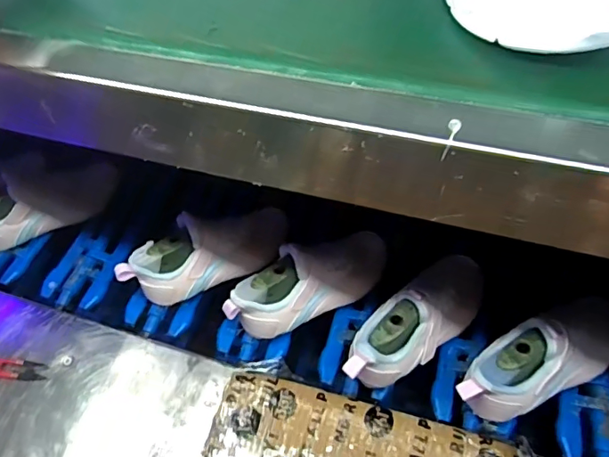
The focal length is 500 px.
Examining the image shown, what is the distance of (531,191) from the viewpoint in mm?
313

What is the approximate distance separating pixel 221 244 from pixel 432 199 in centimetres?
39.5

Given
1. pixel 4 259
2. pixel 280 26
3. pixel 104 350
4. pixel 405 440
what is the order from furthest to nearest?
pixel 4 259 > pixel 104 350 > pixel 405 440 > pixel 280 26

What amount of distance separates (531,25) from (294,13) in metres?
0.172

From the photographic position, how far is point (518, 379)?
559mm

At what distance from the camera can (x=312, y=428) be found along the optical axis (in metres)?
0.560

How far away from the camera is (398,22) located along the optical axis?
37.7cm

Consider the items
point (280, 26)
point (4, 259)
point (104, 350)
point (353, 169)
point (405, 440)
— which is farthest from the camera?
point (4, 259)

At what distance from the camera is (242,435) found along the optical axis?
55.6 cm

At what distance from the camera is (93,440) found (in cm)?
56.6

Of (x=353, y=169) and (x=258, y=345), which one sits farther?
(x=258, y=345)

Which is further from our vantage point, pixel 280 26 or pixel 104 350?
pixel 104 350

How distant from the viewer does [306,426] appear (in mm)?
561

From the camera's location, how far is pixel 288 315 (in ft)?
2.077

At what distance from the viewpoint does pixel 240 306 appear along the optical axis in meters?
0.605

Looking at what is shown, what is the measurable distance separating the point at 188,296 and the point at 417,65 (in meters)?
0.451

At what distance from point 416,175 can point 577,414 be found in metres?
0.449

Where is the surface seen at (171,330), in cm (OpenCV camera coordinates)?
(-18.2, 13.8, 67.8)

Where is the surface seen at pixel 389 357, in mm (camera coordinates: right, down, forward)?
(94, 143, 576)

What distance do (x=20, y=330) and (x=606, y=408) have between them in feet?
2.338

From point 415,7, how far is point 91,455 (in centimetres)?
55.9

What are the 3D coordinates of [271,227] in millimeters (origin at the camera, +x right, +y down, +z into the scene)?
(-51, -2, 743)

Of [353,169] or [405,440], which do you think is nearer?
[353,169]
